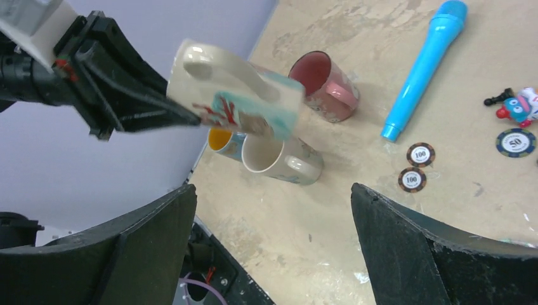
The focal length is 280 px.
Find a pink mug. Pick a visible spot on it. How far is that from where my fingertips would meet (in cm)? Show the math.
Where the fingertips would meet: pixel (270, 205), depth ≈ 14.8 cm
Pink mug: pixel (333, 95), depth ≈ 43.8 cm
Forward = object depth - fingertip depth = 43.8 - 14.8 = 29.0 cm
Right of the fingertips ≈ 9.6 cm
Down from the fingertips ≈ -12.3 cm
Distance = √(forward² + right² + down²) = √(29.0² + 9.6² + (-12.3)²) = 32.9 cm
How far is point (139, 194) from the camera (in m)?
0.791
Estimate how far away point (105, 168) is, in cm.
70.7
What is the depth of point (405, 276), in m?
0.086
